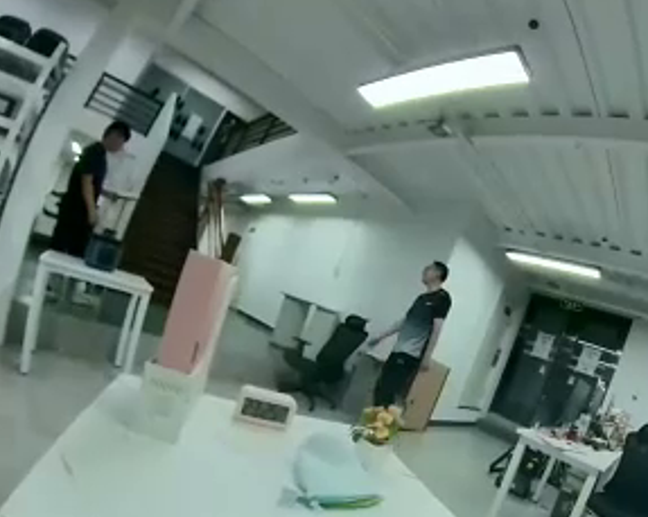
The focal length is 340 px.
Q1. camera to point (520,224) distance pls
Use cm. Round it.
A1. 373 centimetres

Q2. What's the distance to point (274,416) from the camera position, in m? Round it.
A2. 0.77 metres

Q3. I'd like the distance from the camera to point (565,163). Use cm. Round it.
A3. 239 centimetres

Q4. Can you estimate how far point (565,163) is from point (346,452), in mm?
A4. 2850 millimetres

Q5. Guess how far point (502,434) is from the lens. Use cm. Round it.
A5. 376 centimetres

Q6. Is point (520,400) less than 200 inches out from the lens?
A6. yes

